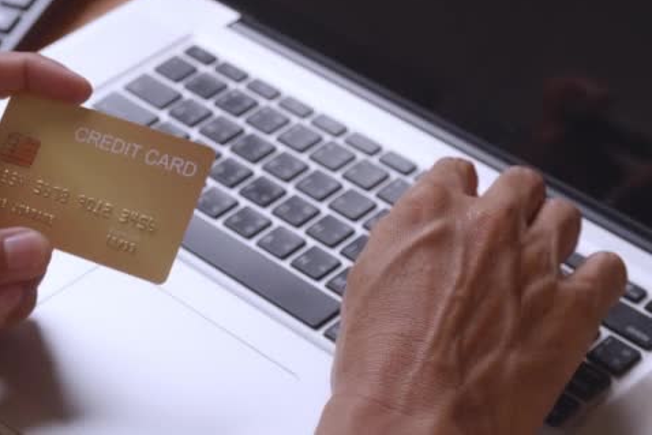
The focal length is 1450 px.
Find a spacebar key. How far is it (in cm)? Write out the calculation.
Position in the image: (259, 273)
Edge pixels: (188, 229), (332, 317)
Span in pixels = √((332 − 188)² + (317 − 229)²) = 169 px
Physical span ≈ 7.0 cm
Depth = focal length × physical span ÷ span in pixels = 1450 × 7.0 ÷ 169 = 60.1 cm
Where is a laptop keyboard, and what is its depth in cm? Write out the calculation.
Position in the image: (314, 202)
Edge pixels: (113, 92), (621, 374)
Span in pixels = √((621 − 113)² + (374 − 92)²) = 581 px
Physical span ≈ 25.6 cm
Depth = focal length × physical span ÷ span in pixels = 1450 × 25.6 ÷ 581 = 63.9 cm
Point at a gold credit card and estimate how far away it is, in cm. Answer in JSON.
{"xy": [90, 186], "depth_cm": 55.8}
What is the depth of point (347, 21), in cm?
67.4
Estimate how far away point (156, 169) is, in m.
0.56
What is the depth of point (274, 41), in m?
0.72
